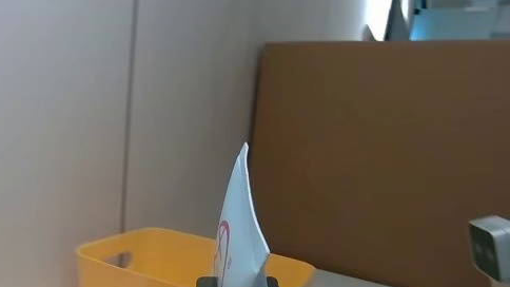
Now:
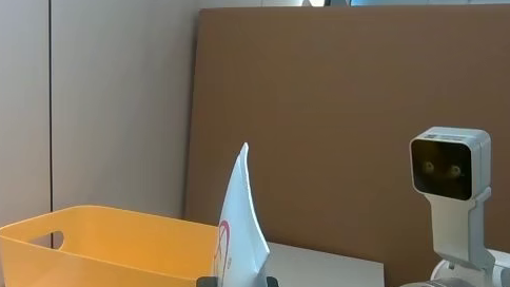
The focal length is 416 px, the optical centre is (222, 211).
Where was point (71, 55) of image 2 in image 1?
[147, 90]
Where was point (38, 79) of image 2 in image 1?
[119, 112]
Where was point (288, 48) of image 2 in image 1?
[350, 80]
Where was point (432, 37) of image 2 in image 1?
[502, 72]
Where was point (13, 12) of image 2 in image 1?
[102, 53]
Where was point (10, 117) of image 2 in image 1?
[93, 147]
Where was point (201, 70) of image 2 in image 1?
[263, 100]
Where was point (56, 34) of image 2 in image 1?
[136, 71]
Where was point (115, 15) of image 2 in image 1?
[188, 52]
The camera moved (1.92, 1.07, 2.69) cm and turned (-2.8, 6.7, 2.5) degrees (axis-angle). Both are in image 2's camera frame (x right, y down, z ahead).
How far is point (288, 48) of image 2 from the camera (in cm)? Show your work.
Match in image 1: (350, 80)
Lens distortion: small
Corrected for the turn = (350, 80) rotated by (2.8, -6.7, -2.5) degrees = (294, 57)
Parallax in y = 57 − 48 = 9 px, too small to triangulate
Estimated depth ≈ 87.6 cm
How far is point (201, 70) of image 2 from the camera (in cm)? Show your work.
Match in image 1: (263, 100)
Lens distortion: small
Corrected for the turn = (263, 100) rotated by (2.8, -6.7, -2.5) degrees = (209, 78)
Parallax in x = 209 − 201 = 8 px, too small to triangulate
Estimated depth ≈ 96.2 cm
